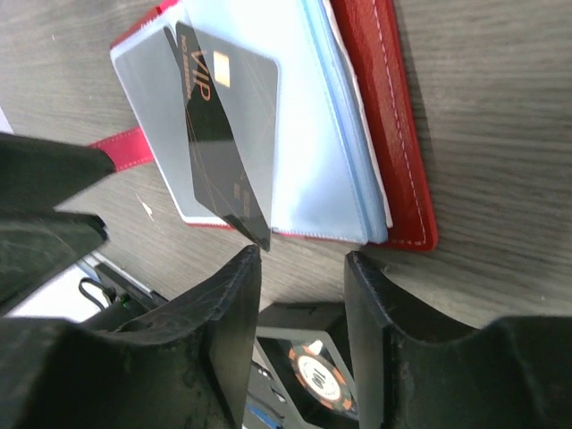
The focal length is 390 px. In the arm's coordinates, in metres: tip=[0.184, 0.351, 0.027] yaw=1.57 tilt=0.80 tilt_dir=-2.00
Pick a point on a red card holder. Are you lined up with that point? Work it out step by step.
Red card holder: at (366, 20)
Going straight down, the gripper lands at: (327, 242)
Offset right in the picture ≈ 0.016 m
Offset up in the picture ≈ 0.084 m
Picture right, in the arm's axes = (cos(yaw), sin(yaw)) = (cos(1.57), sin(1.57)) = (0.001, 1.000)
Picture up, in the arm's axes = (-sin(yaw), cos(yaw)) = (-1.000, 0.001)
Move = offset right × picture right + offset up × picture up = 0.016 × (0.001, 1.000) + 0.084 × (-1.000, 0.001) = (-0.084, 0.016) m
Target = tip + move = (0.184, 0.351) + (-0.084, 0.016) = (0.100, 0.367) m
Length of the move = √((-0.084)² + 0.016²) = 0.086 m
Lined up (within 0.02 m)? 0.086 ≥ 0.02, so no
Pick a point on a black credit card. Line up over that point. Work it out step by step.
Black credit card: at (230, 76)
Going straight down, the gripper lands at: (327, 242)
Offset right in the picture ≈ -0.036 m
Offset up in the picture ≈ 0.063 m
Picture right, in the arm's axes = (cos(yaw), sin(yaw)) = (cos(1.57), sin(1.57)) = (0.001, 1.000)
Picture up, in the arm's axes = (-sin(yaw), cos(yaw)) = (-1.000, 0.001)
Move = offset right × picture right + offset up × picture up = -0.036 × (0.001, 1.000) + 0.063 × (-1.000, 0.001) = (-0.063, -0.036) m
Target = tip + move = (0.184, 0.351) + (-0.063, -0.036) = (0.121, 0.315) m
Length of the move = √((-0.063)² + (-0.036)²) = 0.073 m
Already lined up (within 0.02 m)? 0.073 ≥ 0.02, so no
